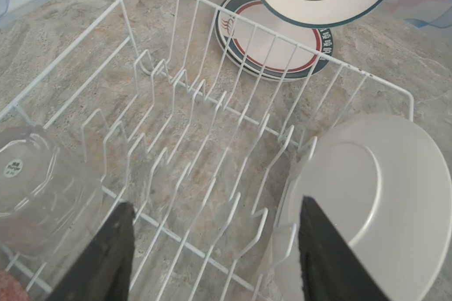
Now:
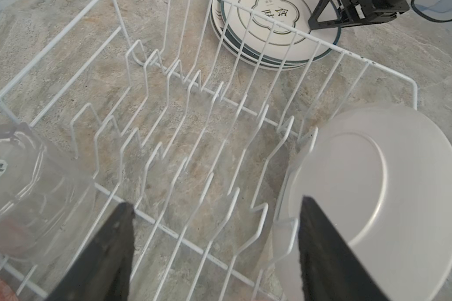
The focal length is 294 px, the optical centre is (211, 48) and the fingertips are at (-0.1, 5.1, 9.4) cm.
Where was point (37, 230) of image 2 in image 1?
[48, 228]
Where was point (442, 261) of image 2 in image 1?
[432, 263]
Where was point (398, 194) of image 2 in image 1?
[389, 200]
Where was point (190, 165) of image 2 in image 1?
[193, 171]
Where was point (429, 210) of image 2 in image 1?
[419, 215]
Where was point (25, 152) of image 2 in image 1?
[40, 152]
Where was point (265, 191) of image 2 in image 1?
[266, 199]
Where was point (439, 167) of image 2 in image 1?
[431, 175]
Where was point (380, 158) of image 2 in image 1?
[376, 167]
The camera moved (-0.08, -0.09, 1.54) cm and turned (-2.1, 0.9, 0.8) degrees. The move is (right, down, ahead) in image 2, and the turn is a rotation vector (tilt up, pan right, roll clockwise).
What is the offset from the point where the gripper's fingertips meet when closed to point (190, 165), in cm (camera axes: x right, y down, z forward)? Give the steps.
Match in image 1: (193, 171)
Lens distortion: small
With the camera's turn undone = (193, 171) rotated by (2.1, -0.9, -0.8) degrees = (190, 159)
Disparity in y = 159 − 165 = -6 px, too small to triangulate
Depth ≈ 33.3 cm
Right of the camera ≈ -2.3 cm
Down from the camera ≈ 12.4 cm
Offset = (right, down, depth) − fingertips = (-2.3, 12.4, 33.3) − (-0.1, 5.1, 9.4) = (-2.2, 7.3, 23.9) cm
Between the fingers? no
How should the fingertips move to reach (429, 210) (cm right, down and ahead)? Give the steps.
Match in image 1: (419, 215)
Lens distortion: small
With the camera's turn undone = (419, 215) rotated by (2.1, -0.9, -0.8) degrees = (410, 197)
Disparity in x = 410 − 429 = -19 px
Pixels from centre = 410 − 211 = 199 px
Depth = (focal length × move right − pixels from centre × move ahead) / disparity = (294 × (-0.08) − 199 × 1.54) / (-19) = (-23.52 − 306.46) / (-19) = -329.98 / (-19) = 17.4 cm
Right of the camera ≈ 13.0 cm
Down from the camera ≈ 9.0 cm
Offset = (right, down, depth) − fingertips = (13.0, 9.0, 17.4) − (-0.1, 5.1, 9.4) = (13.1, 3.9, 8.0) cm
Between the fingers? no
